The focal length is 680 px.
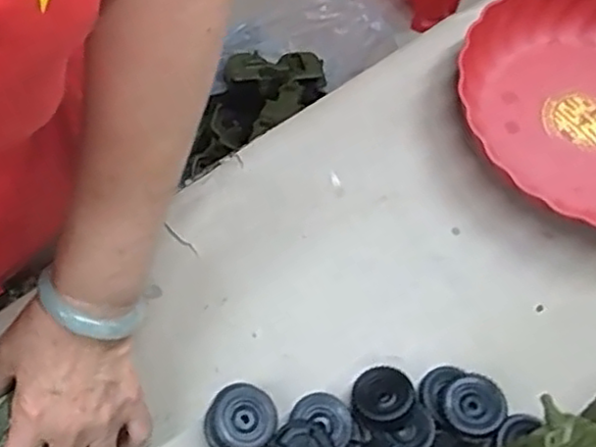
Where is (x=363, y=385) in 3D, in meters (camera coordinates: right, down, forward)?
(0.046, 0.118, 0.510)

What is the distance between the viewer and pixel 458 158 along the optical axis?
1.993 feet

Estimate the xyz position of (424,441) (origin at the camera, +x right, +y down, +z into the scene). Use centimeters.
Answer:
(8.6, 15.0, 49.2)

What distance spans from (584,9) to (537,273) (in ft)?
0.856

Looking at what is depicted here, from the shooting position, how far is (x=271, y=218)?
573mm

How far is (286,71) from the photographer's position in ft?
4.062

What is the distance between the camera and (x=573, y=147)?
63.2 centimetres

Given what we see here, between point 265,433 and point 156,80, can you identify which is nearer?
point 156,80

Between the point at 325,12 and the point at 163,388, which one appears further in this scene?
the point at 325,12

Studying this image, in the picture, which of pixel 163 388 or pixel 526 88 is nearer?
pixel 163 388

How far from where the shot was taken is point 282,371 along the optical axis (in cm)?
52.3

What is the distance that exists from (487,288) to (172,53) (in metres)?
0.350

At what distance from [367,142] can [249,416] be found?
25.7 centimetres

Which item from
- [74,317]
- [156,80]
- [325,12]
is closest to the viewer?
[156,80]

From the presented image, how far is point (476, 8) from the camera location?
625mm

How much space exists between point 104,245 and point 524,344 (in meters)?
0.348

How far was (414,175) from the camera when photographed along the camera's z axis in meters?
0.599

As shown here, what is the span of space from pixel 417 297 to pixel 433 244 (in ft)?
0.158

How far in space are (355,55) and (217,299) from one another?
92.5cm

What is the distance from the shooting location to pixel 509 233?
0.591 meters

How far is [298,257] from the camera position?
563 mm

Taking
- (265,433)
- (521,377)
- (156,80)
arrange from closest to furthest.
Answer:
(156,80) < (265,433) < (521,377)

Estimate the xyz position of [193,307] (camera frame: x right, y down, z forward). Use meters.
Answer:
(-0.083, 0.066, 0.534)
